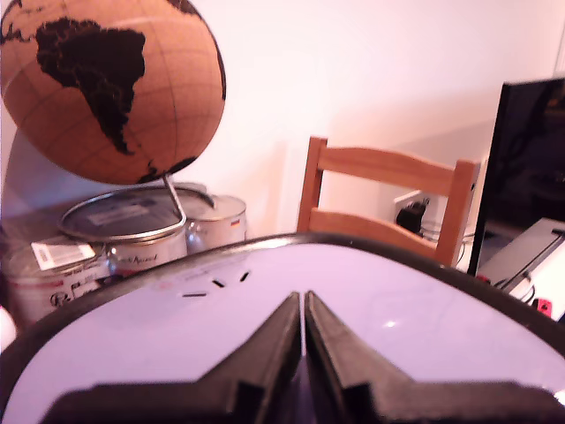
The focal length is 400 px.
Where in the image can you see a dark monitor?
(530,168)

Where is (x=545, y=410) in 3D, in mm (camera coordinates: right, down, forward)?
(33, 26, 51)

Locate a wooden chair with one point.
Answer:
(384, 199)

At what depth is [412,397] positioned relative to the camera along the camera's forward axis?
54 millimetres

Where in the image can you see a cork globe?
(110, 88)

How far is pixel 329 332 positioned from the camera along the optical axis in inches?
3.92

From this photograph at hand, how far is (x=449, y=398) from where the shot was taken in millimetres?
54

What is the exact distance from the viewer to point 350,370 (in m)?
0.082

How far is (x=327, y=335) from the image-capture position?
98 millimetres

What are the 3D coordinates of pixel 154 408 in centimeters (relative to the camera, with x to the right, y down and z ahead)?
(-1.8, 2.7, 5.4)

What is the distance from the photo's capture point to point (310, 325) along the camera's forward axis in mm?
108

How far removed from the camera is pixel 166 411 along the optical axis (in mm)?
54

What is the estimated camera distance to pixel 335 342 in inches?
3.73
